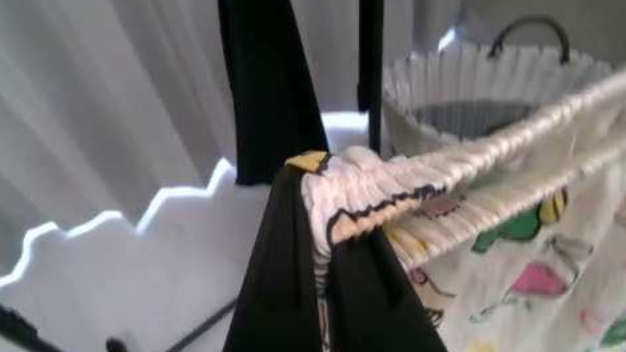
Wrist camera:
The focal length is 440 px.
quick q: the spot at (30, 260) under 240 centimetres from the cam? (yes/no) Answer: yes
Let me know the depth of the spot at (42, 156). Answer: 90.5 centimetres from the camera.
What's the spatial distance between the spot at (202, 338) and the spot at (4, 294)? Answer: Close to 54.3 centimetres.
